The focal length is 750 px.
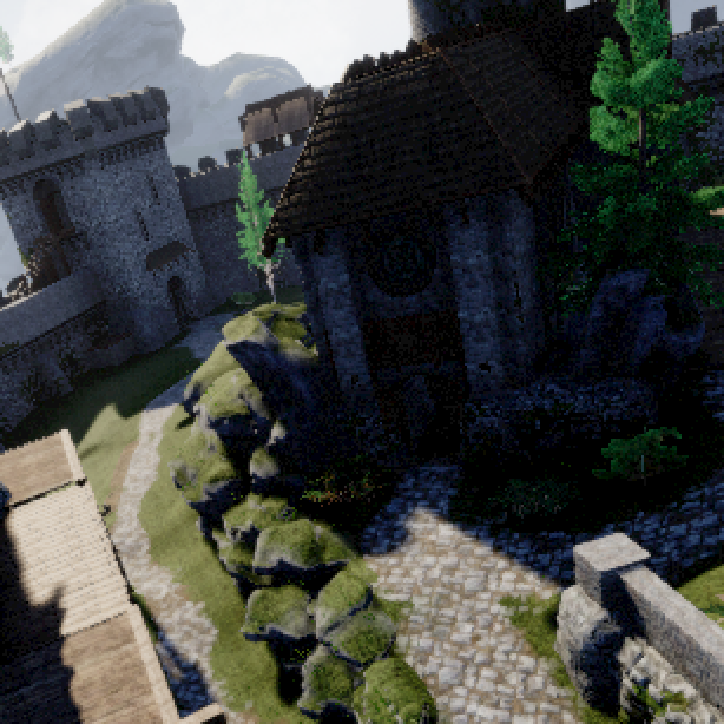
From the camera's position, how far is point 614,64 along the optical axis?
21807mm

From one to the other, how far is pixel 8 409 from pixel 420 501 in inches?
1447

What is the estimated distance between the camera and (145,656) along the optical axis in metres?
11.7

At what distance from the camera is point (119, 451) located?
39.3m

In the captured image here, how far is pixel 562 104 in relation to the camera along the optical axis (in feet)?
93.2

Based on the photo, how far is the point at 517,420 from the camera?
21866mm

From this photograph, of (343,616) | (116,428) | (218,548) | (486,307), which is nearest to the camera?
(343,616)

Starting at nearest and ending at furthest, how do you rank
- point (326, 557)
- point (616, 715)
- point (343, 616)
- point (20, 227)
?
point (616, 715) < point (343, 616) < point (326, 557) < point (20, 227)

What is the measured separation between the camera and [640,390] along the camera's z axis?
2077 centimetres

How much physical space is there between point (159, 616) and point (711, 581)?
15.6 meters

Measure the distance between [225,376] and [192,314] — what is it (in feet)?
119

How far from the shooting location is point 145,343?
57224mm

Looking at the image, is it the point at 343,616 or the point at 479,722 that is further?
the point at 343,616

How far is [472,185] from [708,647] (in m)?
12.1

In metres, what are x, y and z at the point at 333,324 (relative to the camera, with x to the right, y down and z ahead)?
(-0.97, -0.94, 22.82)

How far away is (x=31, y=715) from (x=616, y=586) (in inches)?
426

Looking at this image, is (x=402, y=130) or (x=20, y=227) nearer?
(x=402, y=130)

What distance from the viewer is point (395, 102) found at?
2152 cm

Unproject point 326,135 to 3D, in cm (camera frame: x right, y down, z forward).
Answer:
(-117, -585, 2213)

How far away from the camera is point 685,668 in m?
12.9

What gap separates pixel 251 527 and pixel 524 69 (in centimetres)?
1694

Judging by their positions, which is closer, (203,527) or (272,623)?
(272,623)

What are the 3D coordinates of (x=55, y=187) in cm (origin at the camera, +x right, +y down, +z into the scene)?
(-2318, -1275, 5725)
